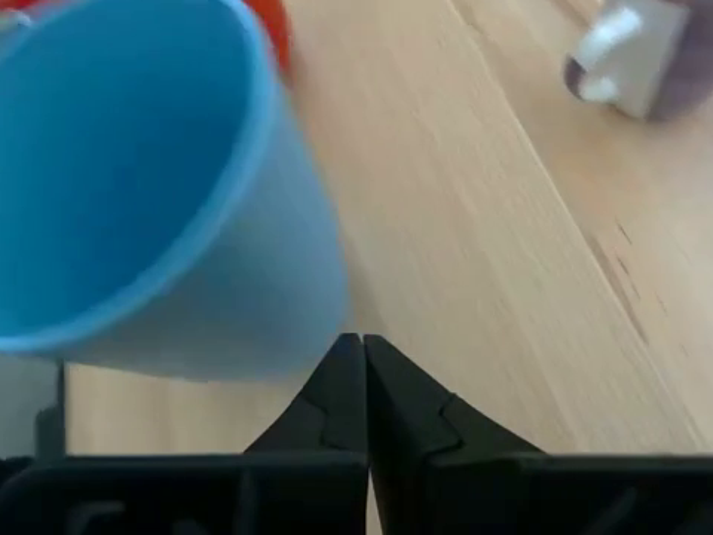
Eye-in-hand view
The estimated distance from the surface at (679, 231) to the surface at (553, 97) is 0.12 meters.
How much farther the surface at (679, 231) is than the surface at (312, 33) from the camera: 0.07 meters.
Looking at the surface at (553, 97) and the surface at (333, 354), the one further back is the surface at (553, 97).
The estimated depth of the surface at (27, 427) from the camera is 1.30 meters.
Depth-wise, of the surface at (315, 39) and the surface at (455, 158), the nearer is the surface at (455, 158).
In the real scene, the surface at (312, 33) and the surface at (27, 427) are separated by 1.53 meters, point to point.
